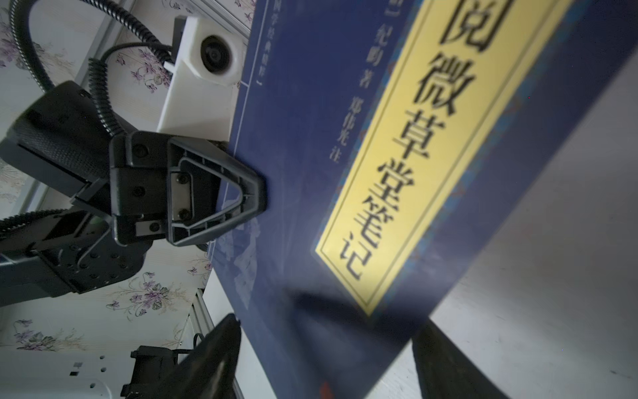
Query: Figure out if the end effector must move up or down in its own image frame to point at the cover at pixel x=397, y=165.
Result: up
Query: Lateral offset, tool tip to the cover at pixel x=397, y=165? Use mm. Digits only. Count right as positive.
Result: +22
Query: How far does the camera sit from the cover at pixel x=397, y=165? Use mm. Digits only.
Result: 63
